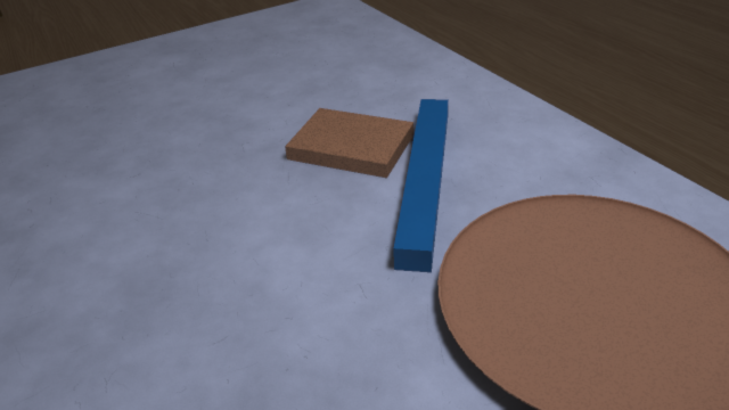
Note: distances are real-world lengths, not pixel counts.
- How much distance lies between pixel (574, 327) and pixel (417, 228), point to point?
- 15 centimetres
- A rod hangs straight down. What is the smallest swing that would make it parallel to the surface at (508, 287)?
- 90°
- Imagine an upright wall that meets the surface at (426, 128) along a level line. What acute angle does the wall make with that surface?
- 90°
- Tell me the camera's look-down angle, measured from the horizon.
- 38°
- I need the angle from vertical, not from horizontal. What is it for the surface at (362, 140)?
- 90°
